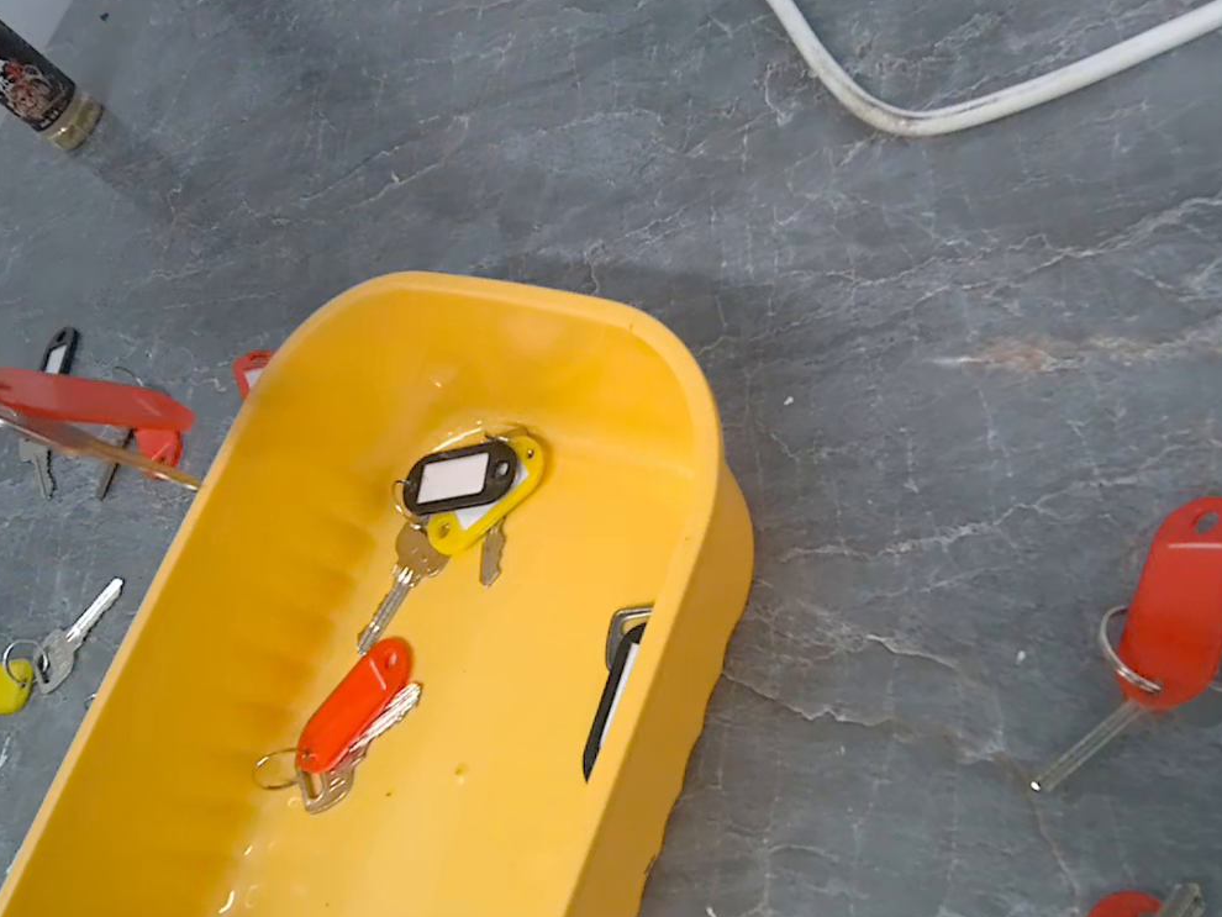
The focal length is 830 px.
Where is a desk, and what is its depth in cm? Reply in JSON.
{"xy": [1189, 241], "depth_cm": 22.4}
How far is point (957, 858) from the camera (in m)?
0.197
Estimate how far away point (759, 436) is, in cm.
25.7
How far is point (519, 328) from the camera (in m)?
0.238
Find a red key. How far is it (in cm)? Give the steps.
Position in the image: (356, 704)
Endpoints: (301, 792), (410, 649)
Apparent size = sqrt((410 - 301)**2 + (792 - 649)**2) = 180 px
True size ~ 5.6 cm
Depth = focal length * true size / apparent size = 830 * 5.6 / 180 = 25.8 cm
